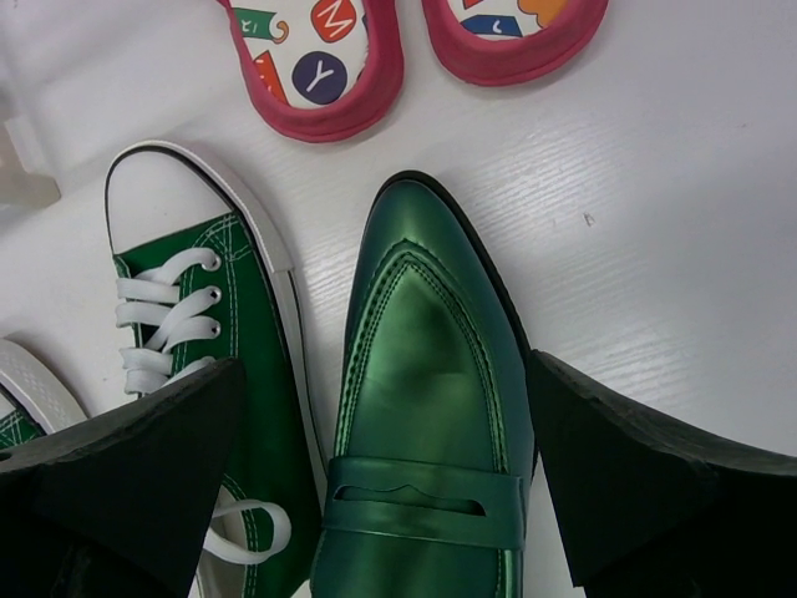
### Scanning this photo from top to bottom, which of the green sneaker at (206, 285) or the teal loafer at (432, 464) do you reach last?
the teal loafer

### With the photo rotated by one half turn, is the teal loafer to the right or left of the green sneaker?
left

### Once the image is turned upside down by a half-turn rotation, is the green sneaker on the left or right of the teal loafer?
right

